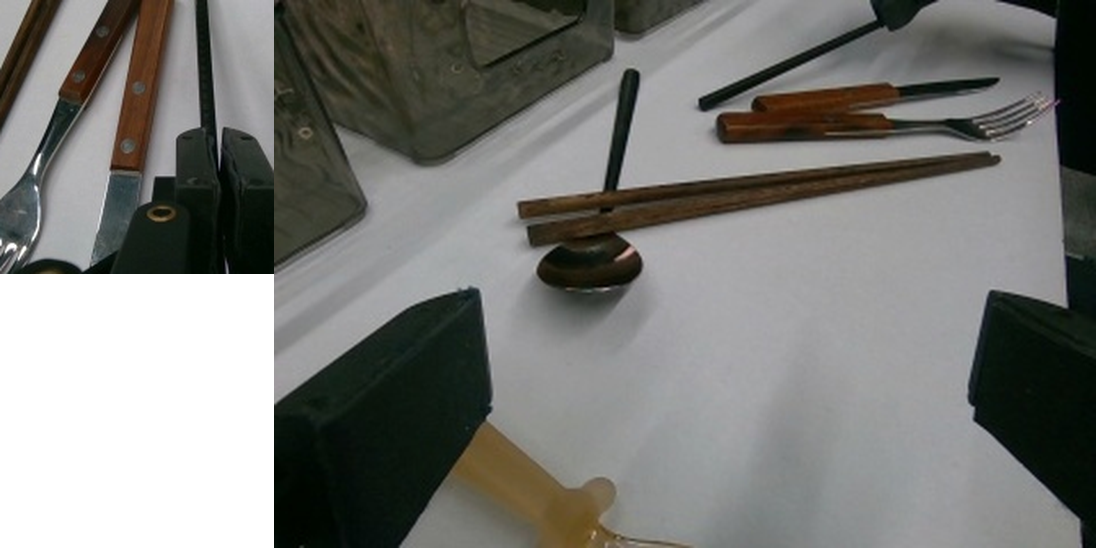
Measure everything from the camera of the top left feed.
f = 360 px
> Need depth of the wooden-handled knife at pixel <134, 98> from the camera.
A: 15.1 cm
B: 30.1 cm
A
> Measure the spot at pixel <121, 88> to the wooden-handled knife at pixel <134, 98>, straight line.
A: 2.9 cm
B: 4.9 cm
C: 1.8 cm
C
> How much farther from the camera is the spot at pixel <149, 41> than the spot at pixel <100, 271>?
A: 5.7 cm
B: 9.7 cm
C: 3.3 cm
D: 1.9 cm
B
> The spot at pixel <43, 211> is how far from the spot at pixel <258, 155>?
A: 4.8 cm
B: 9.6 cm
B
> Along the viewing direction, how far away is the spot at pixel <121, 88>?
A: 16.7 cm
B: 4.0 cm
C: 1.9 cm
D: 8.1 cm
A
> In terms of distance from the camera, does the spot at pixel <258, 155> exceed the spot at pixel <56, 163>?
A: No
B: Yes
A
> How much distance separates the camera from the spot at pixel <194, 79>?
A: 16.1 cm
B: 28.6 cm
A
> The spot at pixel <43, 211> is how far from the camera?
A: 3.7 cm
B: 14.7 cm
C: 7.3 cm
B
